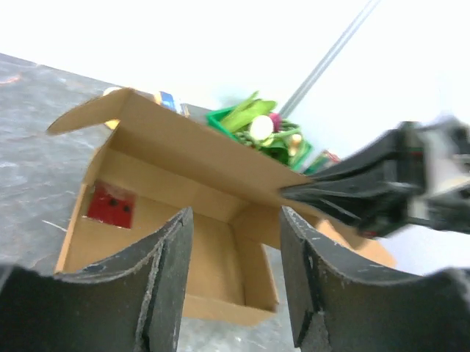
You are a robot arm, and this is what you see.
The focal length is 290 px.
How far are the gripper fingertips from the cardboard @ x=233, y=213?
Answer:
Approximately 35.1 cm
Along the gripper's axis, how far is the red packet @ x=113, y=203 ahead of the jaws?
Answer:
Approximately 15.0 cm
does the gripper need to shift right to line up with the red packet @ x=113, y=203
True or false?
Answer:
False
